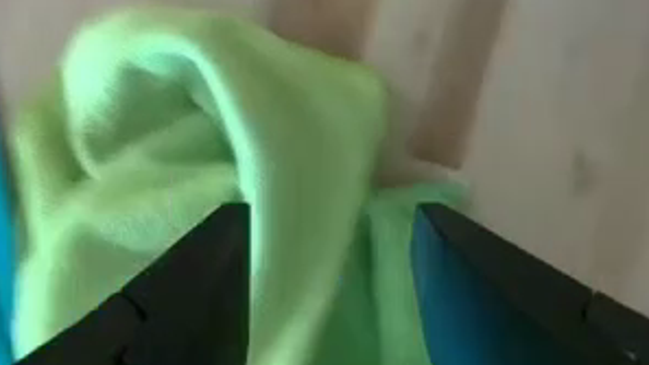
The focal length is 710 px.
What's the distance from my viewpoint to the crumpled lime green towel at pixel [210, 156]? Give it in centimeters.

24 cm

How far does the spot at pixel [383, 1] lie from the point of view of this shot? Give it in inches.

10 in

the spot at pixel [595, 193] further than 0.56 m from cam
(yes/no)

no

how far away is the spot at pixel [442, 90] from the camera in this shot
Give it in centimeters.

24 cm

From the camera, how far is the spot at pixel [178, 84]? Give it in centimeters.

23 cm

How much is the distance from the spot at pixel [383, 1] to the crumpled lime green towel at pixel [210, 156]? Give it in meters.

0.08 m

